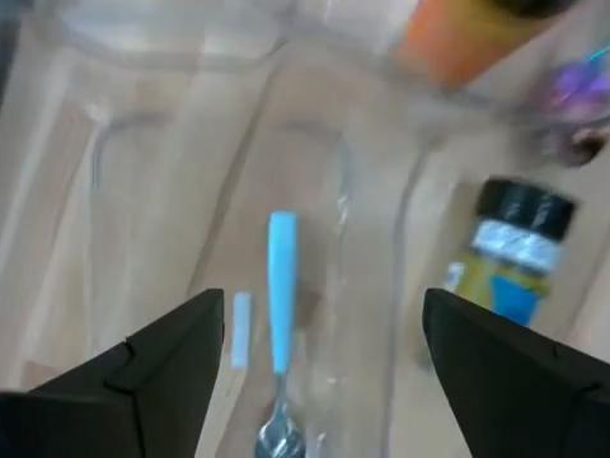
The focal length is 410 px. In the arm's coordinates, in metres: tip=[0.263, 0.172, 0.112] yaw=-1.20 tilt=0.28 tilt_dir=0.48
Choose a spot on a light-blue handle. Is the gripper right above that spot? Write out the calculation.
Light-blue handle: pixel (284, 218)
Going straight down, the gripper lands at: (315, 251)
Error right in the image ≈ -0.017 m
Error up in the image ≈ 0.019 m
Image right, in the arm's axes = (cos(yaw), sin(yaw)) = (cos(-1.20), sin(-1.20)) = (0.362, -0.932)
Image up, in the arm's axes = (-sin(yaw), cos(yaw)) = (0.932, 0.362)
Move = error right × image right + error up × image up = -0.017 × (0.362, -0.932) + 0.019 × (0.932, 0.362) = (0.012, 0.023) m
Goal = tip + move = (0.263, 0.172) + (0.012, 0.023) = (0.275, 0.195) m
Length of the move = √(0.012² + 0.023²) = 0.026 m
Lined up (within 0.02 m)? 0.026 ≥ 0.02, so no
